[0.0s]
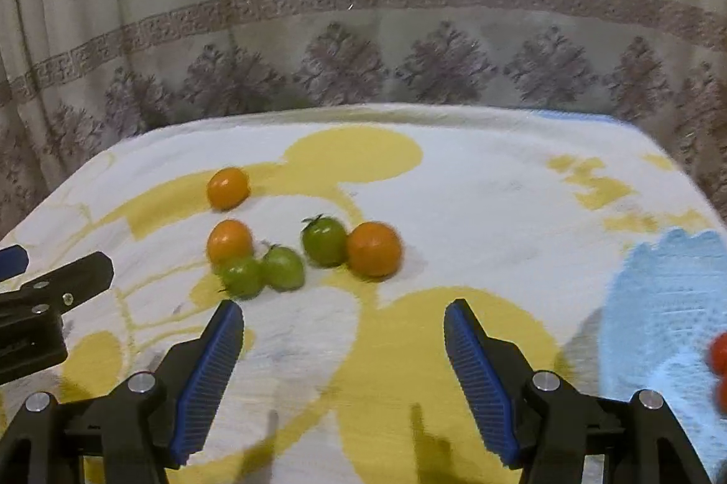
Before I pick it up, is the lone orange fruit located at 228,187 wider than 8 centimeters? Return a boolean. false
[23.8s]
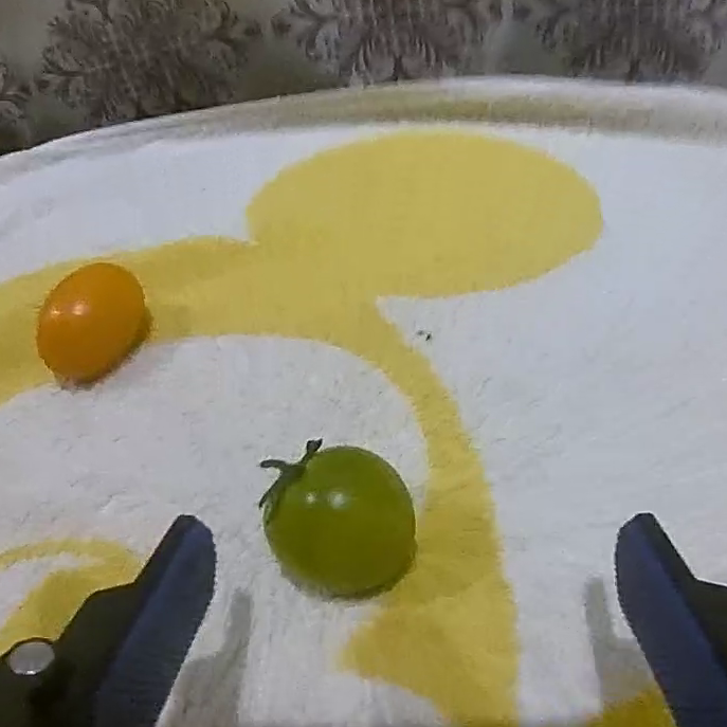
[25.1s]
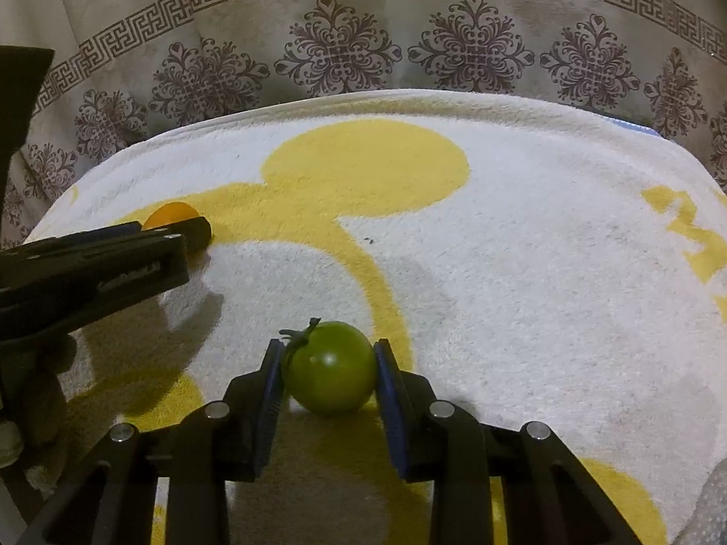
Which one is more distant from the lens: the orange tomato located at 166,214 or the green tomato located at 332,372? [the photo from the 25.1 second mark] the orange tomato
